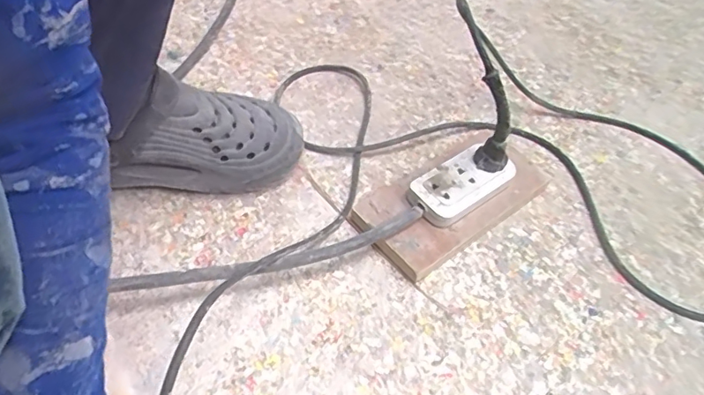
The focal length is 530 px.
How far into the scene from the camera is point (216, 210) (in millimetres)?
569

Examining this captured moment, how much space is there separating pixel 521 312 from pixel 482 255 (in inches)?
2.78

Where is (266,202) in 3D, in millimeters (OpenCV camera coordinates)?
(-93, 5, 580)

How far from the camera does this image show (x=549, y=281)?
539 mm

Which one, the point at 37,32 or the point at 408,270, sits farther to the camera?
the point at 408,270

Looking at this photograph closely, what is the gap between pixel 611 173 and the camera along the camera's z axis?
639 mm

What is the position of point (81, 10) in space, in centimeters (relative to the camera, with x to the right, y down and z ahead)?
(-14.3, -9.9, 28.0)

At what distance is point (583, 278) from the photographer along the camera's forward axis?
0.542 m

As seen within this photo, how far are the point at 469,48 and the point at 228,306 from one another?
20.50 inches

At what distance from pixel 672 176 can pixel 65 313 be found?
2.129 feet

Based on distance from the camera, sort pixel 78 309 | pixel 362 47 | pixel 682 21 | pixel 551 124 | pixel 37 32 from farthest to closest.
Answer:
pixel 682 21, pixel 362 47, pixel 551 124, pixel 78 309, pixel 37 32

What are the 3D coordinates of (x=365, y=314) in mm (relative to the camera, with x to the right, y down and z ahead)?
(13, 111, 502)

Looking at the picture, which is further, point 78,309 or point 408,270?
point 408,270

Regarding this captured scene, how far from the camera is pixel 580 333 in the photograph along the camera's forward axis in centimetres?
50.2

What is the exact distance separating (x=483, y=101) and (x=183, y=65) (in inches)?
15.76

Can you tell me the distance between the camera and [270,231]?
558mm

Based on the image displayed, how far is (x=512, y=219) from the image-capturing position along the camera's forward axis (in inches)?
22.79

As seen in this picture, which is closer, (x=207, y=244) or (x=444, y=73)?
(x=207, y=244)

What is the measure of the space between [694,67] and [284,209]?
65.0 centimetres

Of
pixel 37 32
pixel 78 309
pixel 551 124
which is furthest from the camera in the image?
pixel 551 124

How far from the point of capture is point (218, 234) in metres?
0.551

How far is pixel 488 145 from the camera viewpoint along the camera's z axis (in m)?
0.569

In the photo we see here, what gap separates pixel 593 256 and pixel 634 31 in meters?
0.510
